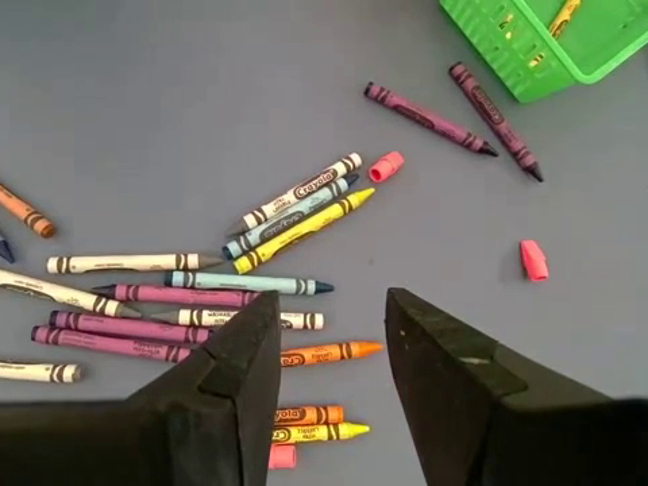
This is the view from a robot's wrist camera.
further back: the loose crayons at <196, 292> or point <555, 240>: point <555, 240>
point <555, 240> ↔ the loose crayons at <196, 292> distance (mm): 220
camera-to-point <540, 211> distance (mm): 285
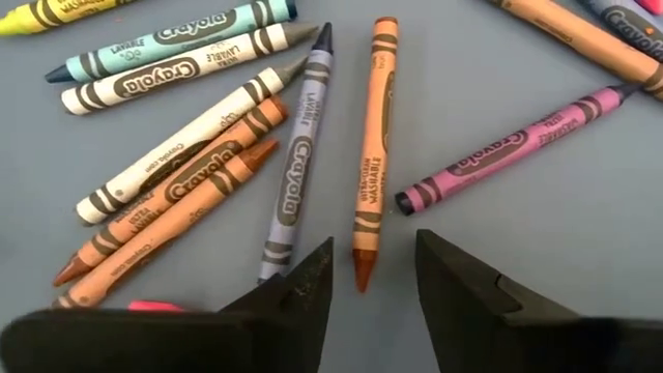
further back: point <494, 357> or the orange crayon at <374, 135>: orange crayon at <374, 135>
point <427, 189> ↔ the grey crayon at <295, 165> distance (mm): 43
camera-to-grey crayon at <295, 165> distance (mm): 109
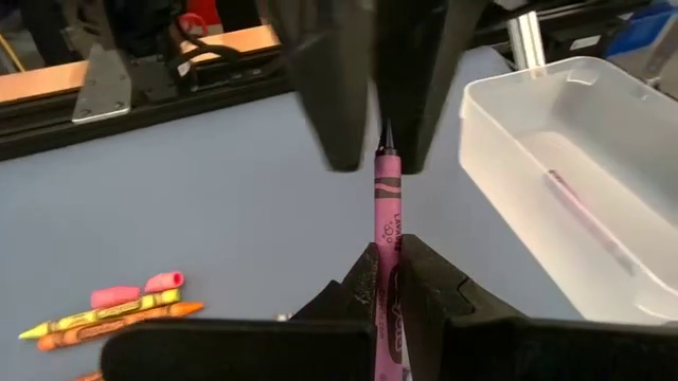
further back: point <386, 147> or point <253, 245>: point <253, 245>
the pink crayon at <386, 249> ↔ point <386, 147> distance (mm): 32
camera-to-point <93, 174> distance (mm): 296
